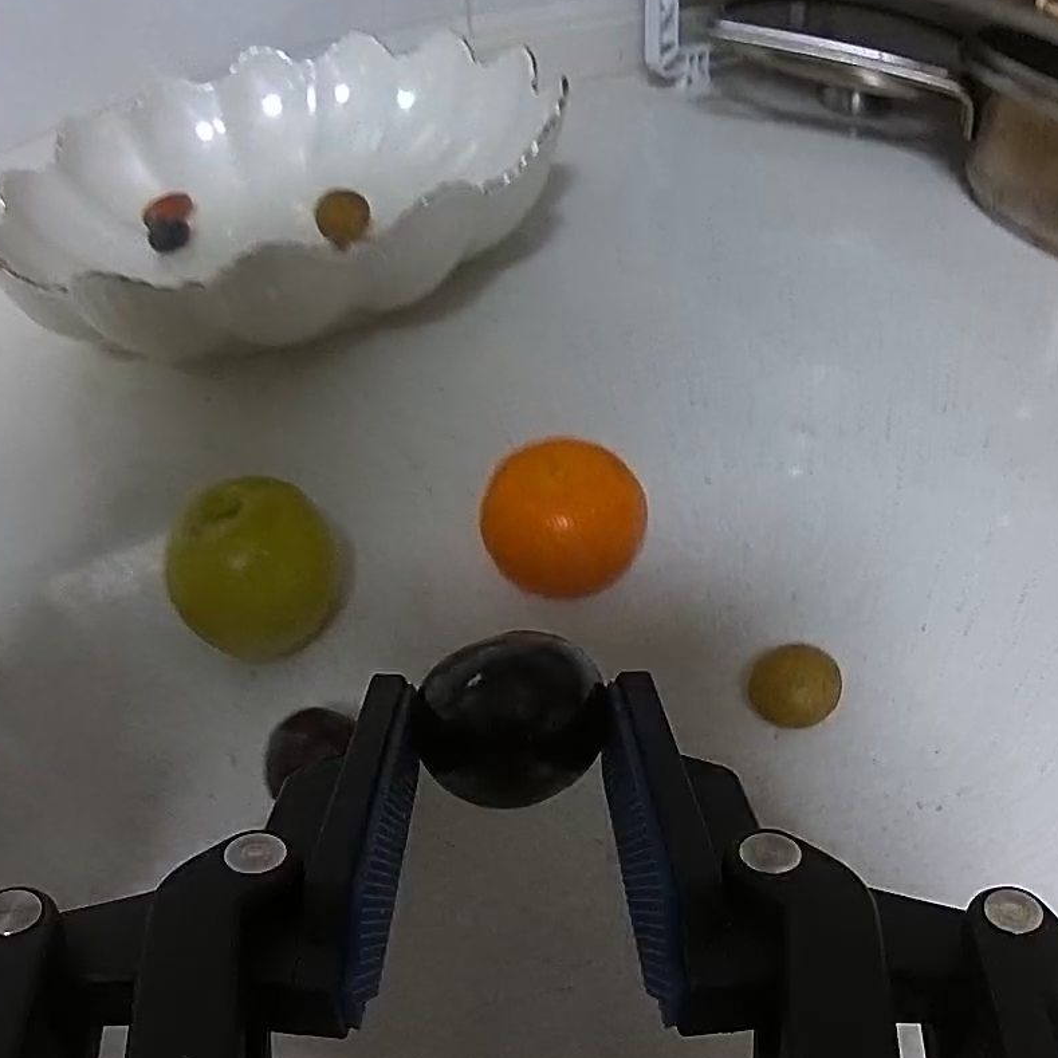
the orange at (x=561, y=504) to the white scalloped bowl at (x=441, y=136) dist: 28.3 cm
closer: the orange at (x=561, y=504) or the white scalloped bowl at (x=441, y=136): the orange
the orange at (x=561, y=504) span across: 4.4 cm
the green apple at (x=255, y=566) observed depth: 19.7 cm
